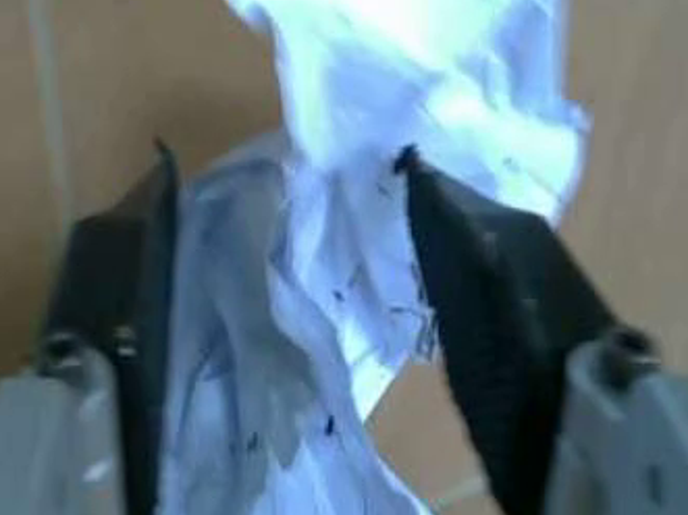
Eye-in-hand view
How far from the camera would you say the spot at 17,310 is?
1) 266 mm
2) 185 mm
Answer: 2
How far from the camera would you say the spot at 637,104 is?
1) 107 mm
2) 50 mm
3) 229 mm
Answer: 3
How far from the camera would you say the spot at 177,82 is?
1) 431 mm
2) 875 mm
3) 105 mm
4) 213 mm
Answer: 4
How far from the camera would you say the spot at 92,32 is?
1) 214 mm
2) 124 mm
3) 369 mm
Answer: 1
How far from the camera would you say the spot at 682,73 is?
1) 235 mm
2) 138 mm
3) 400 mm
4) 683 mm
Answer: 1
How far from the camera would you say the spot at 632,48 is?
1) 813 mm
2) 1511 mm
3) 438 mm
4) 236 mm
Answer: 4
